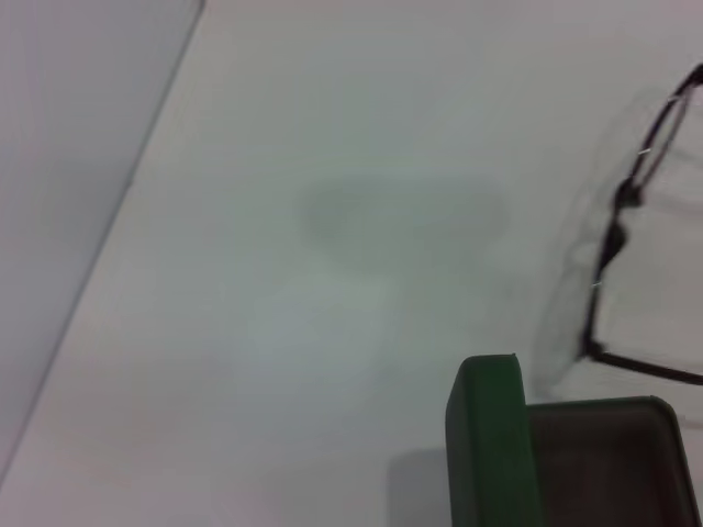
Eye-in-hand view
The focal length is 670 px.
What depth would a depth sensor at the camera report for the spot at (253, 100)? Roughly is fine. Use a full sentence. By my estimate, the spot at (253, 100) is 407 mm from the camera.
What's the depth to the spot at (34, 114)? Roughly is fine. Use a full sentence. In camera coordinates, the spot at (34, 114) has a depth of 332 mm.
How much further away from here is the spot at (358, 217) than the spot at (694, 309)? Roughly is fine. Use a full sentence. Compared with the spot at (694, 309), the spot at (358, 217) is farther from the lens by 61 mm.
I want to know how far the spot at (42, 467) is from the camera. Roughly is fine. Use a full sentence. From where the picture was taken, the spot at (42, 467) is about 333 mm away.
